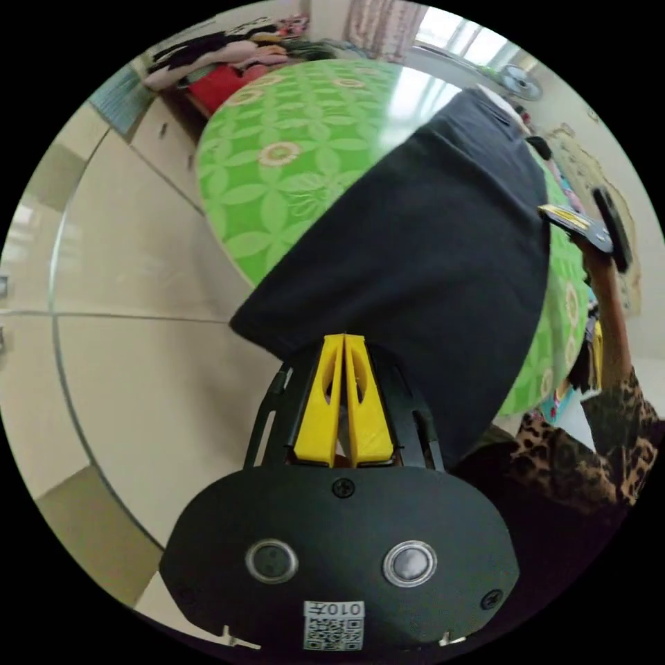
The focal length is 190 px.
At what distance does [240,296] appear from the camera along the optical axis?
0.967 metres
